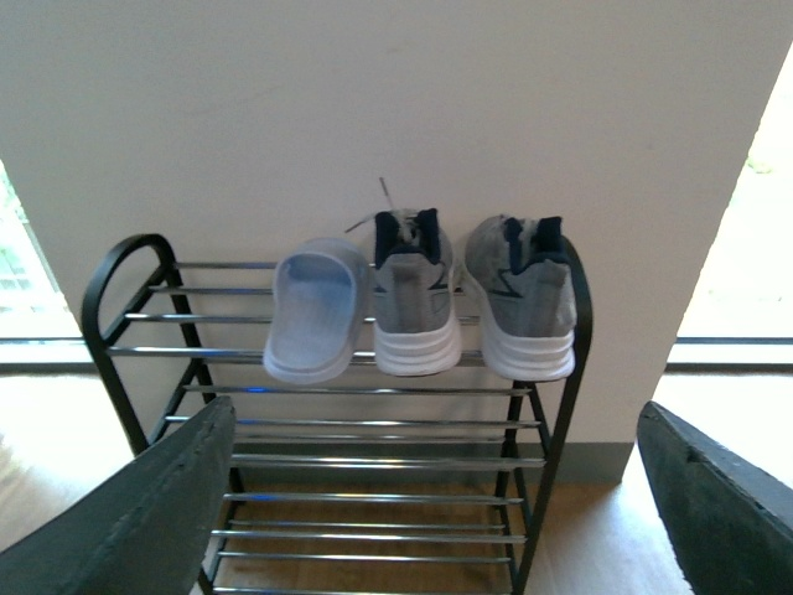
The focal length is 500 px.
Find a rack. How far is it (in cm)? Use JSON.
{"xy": [387, 527], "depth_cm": 87.2}
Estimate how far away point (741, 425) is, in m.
1.096
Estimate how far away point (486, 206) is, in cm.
57.6
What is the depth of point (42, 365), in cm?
132.5
